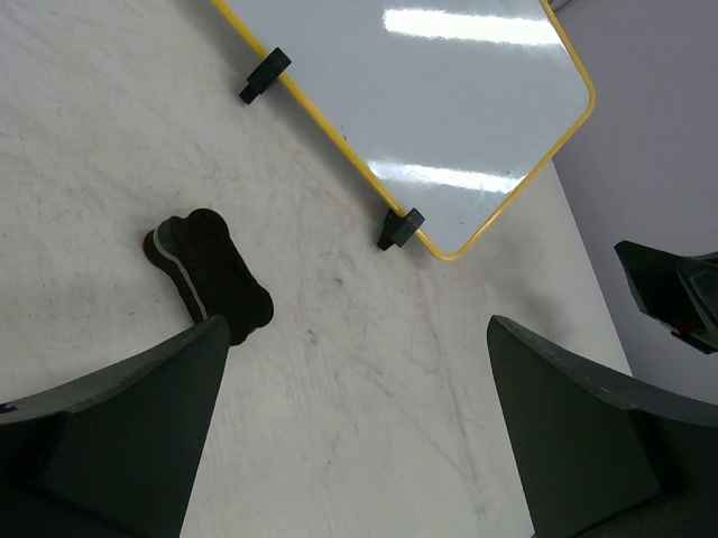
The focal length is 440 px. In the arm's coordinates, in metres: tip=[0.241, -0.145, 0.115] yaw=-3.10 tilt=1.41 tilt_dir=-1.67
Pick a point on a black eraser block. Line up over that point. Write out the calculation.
Black eraser block: pixel (213, 275)
Where the gripper would land: (212, 383)
Error right in the image: about -0.018 m
Error up in the image: about 0.048 m
Image right, in the arm's axes = (cos(yaw), sin(yaw)) = (cos(-3.10), sin(-3.10)) = (-0.999, -0.042)
Image up, in the arm's axes = (-sin(yaw), cos(yaw)) = (0.042, -0.999)
Move = error right * image right + error up * image up = -0.018 * (-0.999, -0.042) + 0.048 * (0.042, -0.999) = (0.020, -0.047) m
Target = tip + move = (0.241, -0.145) + (0.020, -0.047) = (0.261, -0.192) m
Distance to move = sqrt(0.020^2 + (-0.047)^2) = 0.051 m
Already lined up (within 0.02 m)? 0.051 >= 0.02, so no
